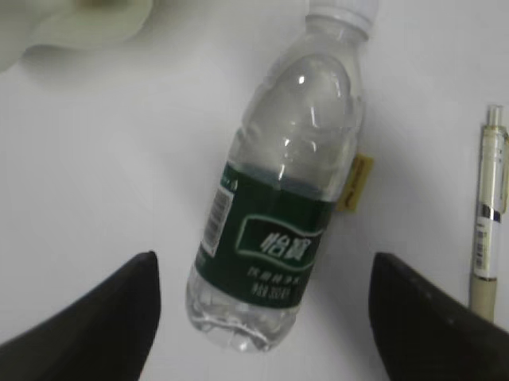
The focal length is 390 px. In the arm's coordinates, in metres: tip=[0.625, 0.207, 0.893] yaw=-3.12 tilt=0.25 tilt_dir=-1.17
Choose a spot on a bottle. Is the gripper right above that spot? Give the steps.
Bottle: pixel (294, 147)
Going straight down, the gripper lands at: (273, 238)
Gap right in the image ≈ 0.009 m
Gap up in the image ≈ 0.041 m
Image right, in the arm's axes = (cos(yaw), sin(yaw)) = (cos(-3.12), sin(-3.12)) = (-1.000, -0.022)
Image up, in the arm's axes = (-sin(yaw), cos(yaw)) = (0.022, -1.000)
Move = gap right × image right + gap up × image up = 0.009 × (-1.000, -0.022) + 0.041 × (0.022, -1.000) = (-0.008, -0.041) m
Goal = tip + move = (0.625, 0.207) + (-0.008, -0.041) = (0.617, 0.166) m
Length of the move = √((-0.008)² + (-0.041)²) = 0.042 m
Lined up (within 0.02 m)? 0.042 ≥ 0.02, so no
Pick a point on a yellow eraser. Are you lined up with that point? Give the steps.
Yellow eraser: pixel (363, 163)
Going straight down, the gripper lands at: (273, 238)
Gap right in the image ≈ 0.046 m
Gap up in the image ≈ 0.030 m
Image right, in the arm's axes = (cos(yaw), sin(yaw)) = (cos(-3.12), sin(-3.12)) = (-1.000, -0.022)
Image up, in the arm's axes = (-sin(yaw), cos(yaw)) = (0.022, -1.000)
Move = gap right × image right + gap up × image up = 0.046 × (-1.000, -0.022) + 0.030 × (0.022, -1.000) = (-0.045, -0.031) m
Goal = tip + move = (0.625, 0.207) + (-0.045, -0.031) = (0.580, 0.176) m
Length of the move = √((-0.045)² + (-0.031)²) = 0.055 m
Lined up (within 0.02 m)? 0.055 ≥ 0.02, so no
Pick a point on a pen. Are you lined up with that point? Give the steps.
Pen: pixel (491, 198)
Going straight down, the gripper lands at: (273, 238)
Gap right in the image ≈ 0.114 m
Gap up in the image ≈ 0.012 m
Image right, in the arm's axes = (cos(yaw), sin(yaw)) = (cos(-3.12), sin(-3.12)) = (-1.000, -0.022)
Image up, in the arm's axes = (-sin(yaw), cos(yaw)) = (0.022, -1.000)
Move = gap right × image right + gap up × image up = 0.114 × (-1.000, -0.022) + 0.012 × (0.022, -1.000) = (-0.114, -0.015) m
Goal = tip + move = (0.625, 0.207) + (-0.114, -0.015) = (0.511, 0.192) m
Length of the move = √((-0.114)² + (-0.015)²) = 0.115 m
Lined up (within 0.02 m)? 0.115 ≥ 0.02, so no
